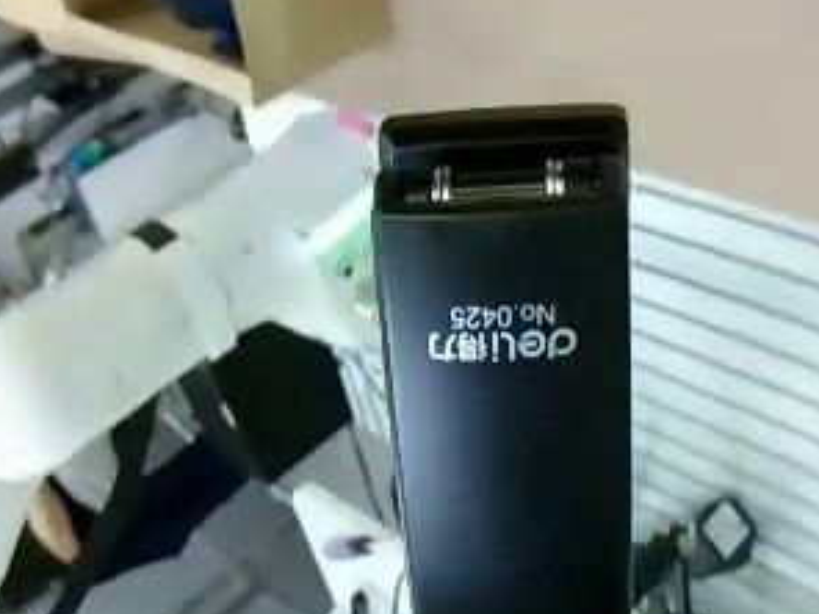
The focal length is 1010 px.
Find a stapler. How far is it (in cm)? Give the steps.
Pixel: (499, 463)
Edges: (403, 515), (630, 512)
Apparent size = sqrt((630 - 403)**2 + (515 - 512)**2) = 227 px
True size ~ 2.6 cm
Depth = focal length * true size / apparent size = 1010 * 2.6 / 227 = 11.6 cm
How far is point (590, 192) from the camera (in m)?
0.10
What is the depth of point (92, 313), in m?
0.67
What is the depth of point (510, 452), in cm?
11.2
